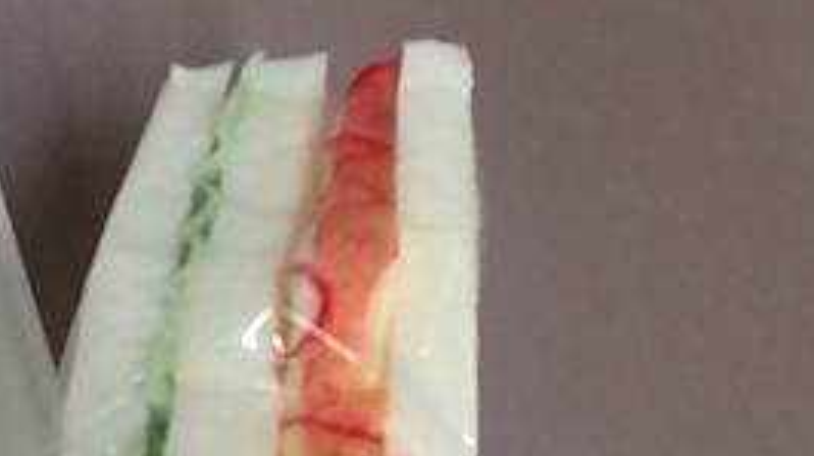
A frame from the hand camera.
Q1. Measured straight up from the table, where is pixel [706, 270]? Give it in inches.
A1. 0.0 inches

